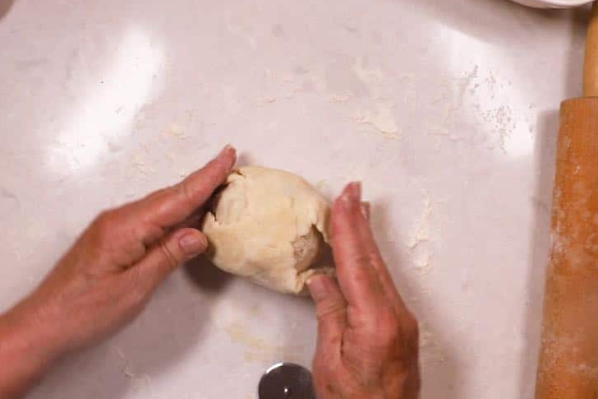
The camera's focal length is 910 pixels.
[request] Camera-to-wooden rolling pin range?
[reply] Around 610mm.
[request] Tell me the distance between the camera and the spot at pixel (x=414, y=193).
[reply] Around 675mm.
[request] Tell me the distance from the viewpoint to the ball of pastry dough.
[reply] Around 591mm.
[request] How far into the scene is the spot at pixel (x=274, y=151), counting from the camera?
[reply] Around 670mm.
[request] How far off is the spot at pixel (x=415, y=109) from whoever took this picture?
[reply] Around 678mm.
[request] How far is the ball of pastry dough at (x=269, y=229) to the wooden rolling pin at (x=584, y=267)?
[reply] Around 213mm.
